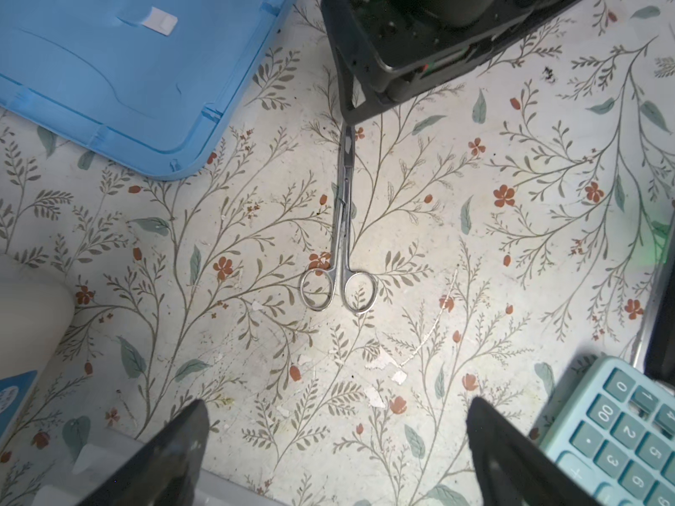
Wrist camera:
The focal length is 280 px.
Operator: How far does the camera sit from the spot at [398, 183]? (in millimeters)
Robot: approx. 238 mm
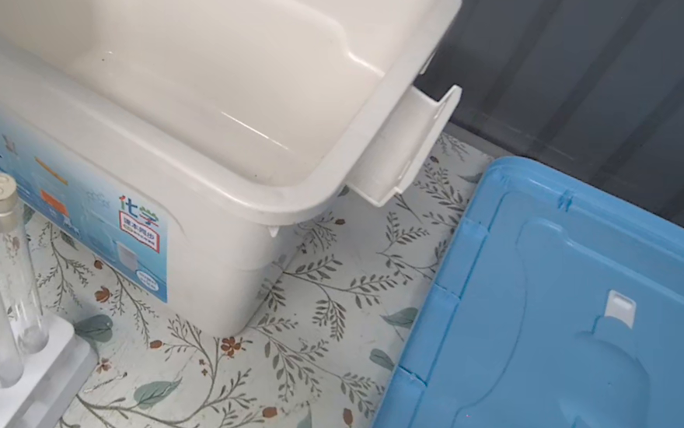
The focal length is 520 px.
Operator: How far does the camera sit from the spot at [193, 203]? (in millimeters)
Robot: approx. 239 mm
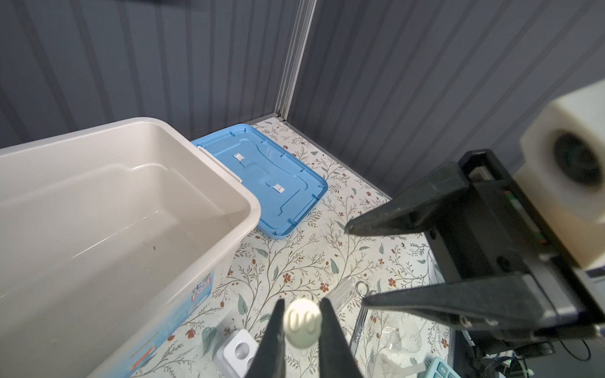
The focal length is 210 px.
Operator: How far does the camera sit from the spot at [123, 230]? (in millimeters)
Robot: approx. 359 mm
